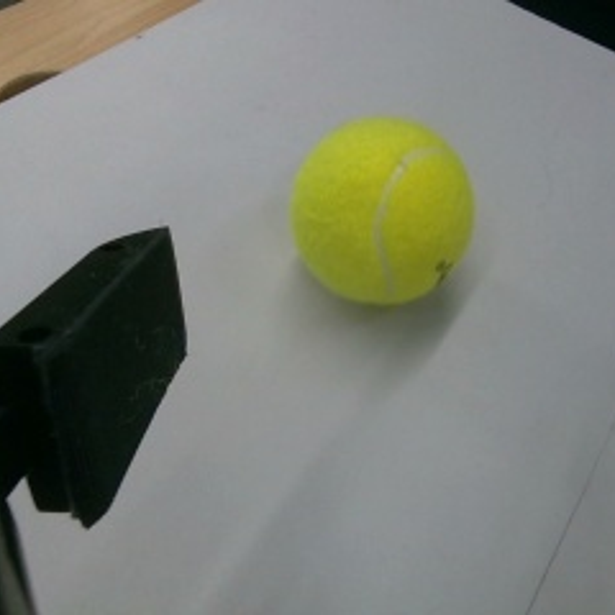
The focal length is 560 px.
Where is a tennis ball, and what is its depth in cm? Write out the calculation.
Pixel: (380, 211)
Edges: (381, 119), (381, 303)
Size in the image = 303 - 119 = 184 px
Actual size ≈ 6.2 cm
Depth = focal length * actual size / size in the image = 560 * 6.2 / 184 = 18.9 cm
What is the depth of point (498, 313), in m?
0.227
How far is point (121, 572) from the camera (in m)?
0.158
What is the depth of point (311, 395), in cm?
19.6
